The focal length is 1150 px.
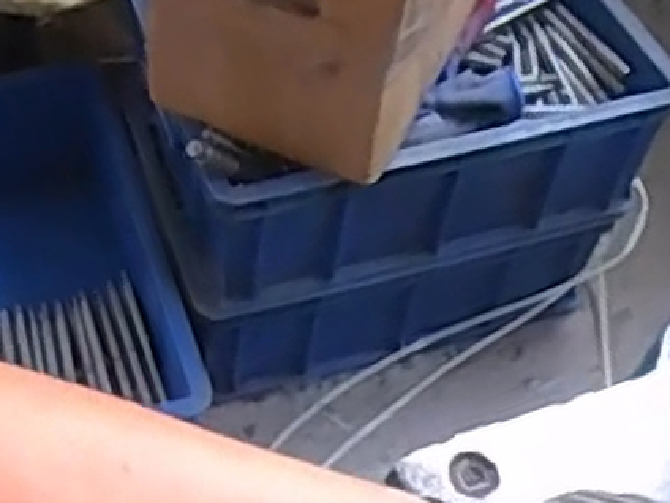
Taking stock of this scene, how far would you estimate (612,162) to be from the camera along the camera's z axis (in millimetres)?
964

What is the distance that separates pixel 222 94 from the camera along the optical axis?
2.683 feet

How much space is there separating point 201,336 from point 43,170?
263 millimetres

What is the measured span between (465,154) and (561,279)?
225 millimetres

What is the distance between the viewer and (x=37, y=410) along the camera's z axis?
375mm

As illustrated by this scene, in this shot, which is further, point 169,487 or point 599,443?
point 599,443

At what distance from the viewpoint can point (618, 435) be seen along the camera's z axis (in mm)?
560

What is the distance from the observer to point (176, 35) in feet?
2.61

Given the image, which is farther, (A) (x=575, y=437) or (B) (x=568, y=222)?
(B) (x=568, y=222)

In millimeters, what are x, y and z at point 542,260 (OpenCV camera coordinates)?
(180, 6, 1031)

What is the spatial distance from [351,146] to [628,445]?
323 mm

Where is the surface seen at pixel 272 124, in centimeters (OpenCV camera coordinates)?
(-4.5, -9.1, 82.2)

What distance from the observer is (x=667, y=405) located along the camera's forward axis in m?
0.57

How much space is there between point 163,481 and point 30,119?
721 mm

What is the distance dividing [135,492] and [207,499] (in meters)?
0.03

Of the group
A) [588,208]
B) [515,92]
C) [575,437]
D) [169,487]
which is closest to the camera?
[169,487]

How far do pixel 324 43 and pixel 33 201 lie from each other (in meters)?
0.45

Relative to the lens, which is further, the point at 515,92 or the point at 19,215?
the point at 19,215

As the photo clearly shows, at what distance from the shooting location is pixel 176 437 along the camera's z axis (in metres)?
0.40

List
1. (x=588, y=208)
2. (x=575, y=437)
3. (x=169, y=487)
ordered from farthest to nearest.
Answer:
1. (x=588, y=208)
2. (x=575, y=437)
3. (x=169, y=487)

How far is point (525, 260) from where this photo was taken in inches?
40.38

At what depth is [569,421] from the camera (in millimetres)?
555

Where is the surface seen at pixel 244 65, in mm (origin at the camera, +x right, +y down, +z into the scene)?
(-63, -129, 788)
